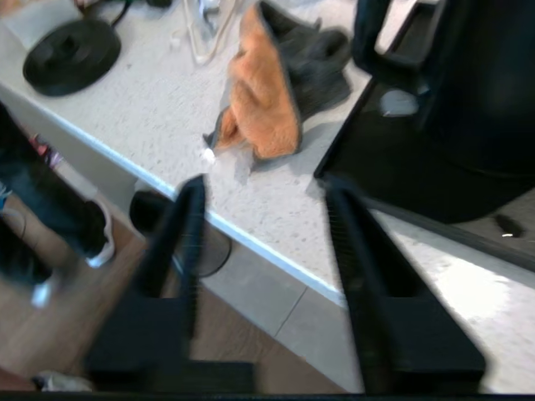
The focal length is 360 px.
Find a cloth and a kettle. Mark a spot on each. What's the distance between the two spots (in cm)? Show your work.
Cloth: at (290, 60), depth ≈ 34.2 cm
Kettle: at (498, 81), depth ≈ 22.7 cm
Gap across the image ≈ 12.9 cm
Depth gap = 34.2 - 22.7 = 11.5 cm
Straight-line distance = √(gap across the image² + depth gap²) = √(12.9² + 11.5²) = 17.3 cm
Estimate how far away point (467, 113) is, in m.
0.259
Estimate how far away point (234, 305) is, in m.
1.092
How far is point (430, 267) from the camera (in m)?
0.268
